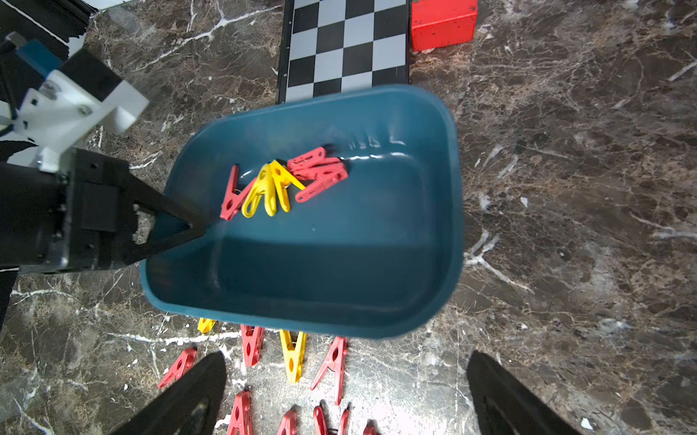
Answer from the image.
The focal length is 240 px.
The estimated depth of the teal storage box at x=339, y=270 from the camera is 23.6 centimeters.
The estimated depth of point x=154, y=368 from the camera is 30.1 centimeters.
The estimated depth of point x=241, y=357 from the camera is 26.9 centimeters.
The estimated depth of point x=514, y=68 from the camera is 23.1 centimeters.
The estimated depth of point x=479, y=422 from the camera is 8.7 centimeters.
The estimated depth of point x=240, y=343 from the camera is 27.2 centimeters.
The scene depth at point x=107, y=273 is 35.4 centimeters.
